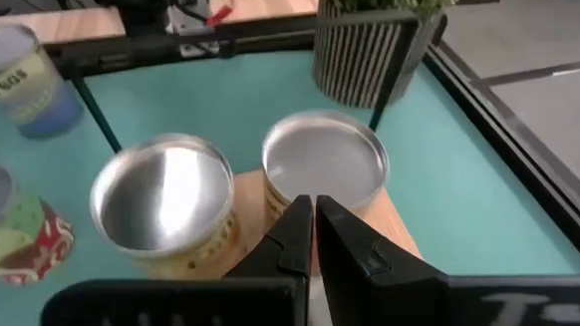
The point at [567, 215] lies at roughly 0.307 metres from the camera.
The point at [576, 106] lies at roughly 1.481 metres from the camera.
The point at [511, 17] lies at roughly 1.925 metres from the camera.
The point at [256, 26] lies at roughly 0.452 metres from the camera.
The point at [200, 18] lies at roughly 0.430 metres from the camera.
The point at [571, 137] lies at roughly 1.368 metres from the camera.
